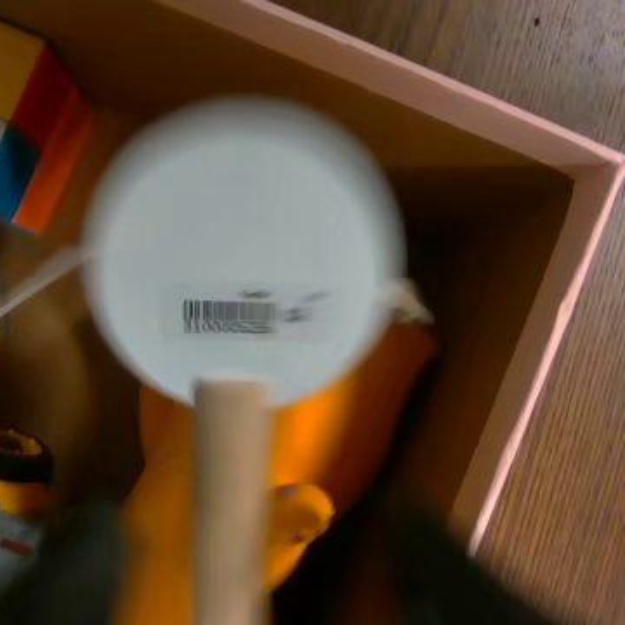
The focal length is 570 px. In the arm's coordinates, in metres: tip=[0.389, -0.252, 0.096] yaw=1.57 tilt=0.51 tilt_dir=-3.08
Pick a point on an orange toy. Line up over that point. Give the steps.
Orange toy: pixel (335, 427)
Going straight down, the gripper lands at: (260, 471)
Error right in the picture ~ 0.018 m
Error up in the picture ~ 0.009 m
Picture right, in the arm's axes = (cos(yaw), sin(yaw)) = (cos(1.57), sin(1.57)) = (0.001, 1.000)
Picture up, in the arm's axes = (-sin(yaw), cos(yaw)) = (-1.000, 0.001)
Move = error right * picture right + error up * picture up = 0.018 * (0.001, 1.000) + 0.009 * (-1.000, 0.001) = (-0.009, 0.018) m
Goal = tip + move = (0.389, -0.252) + (-0.009, 0.018) = (0.380, -0.234) m
Length of the move = sqrt((-0.009)**2 + 0.018**2) = 0.02012 m
Lined up already (within 0.02 m)? 0.02012 >= 0.02, so no
